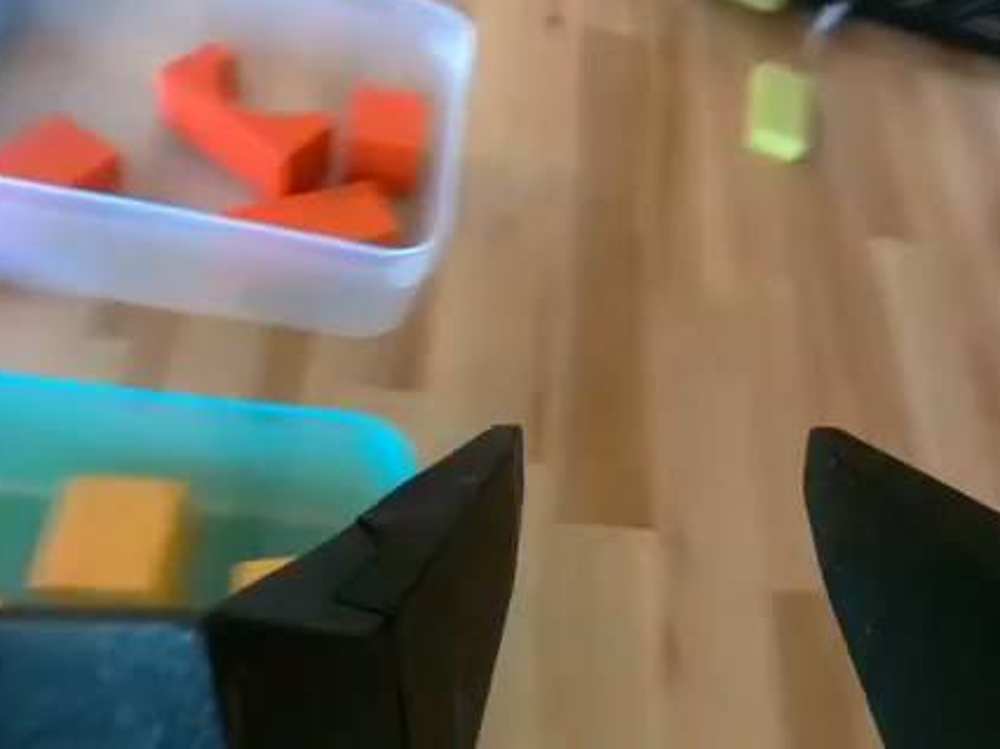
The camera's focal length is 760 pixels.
Q: If a visual-servo error is the orange block at x=52, y=153's pixel position minus the light green block at x=778, y=113's, does the x part of that error point left or right?
A: Left
Q: Which direction, left or right as seen in the image, should the light green block at x=778, y=113 be nudged to get it farther from the orange block at x=52, y=153?
A: Right
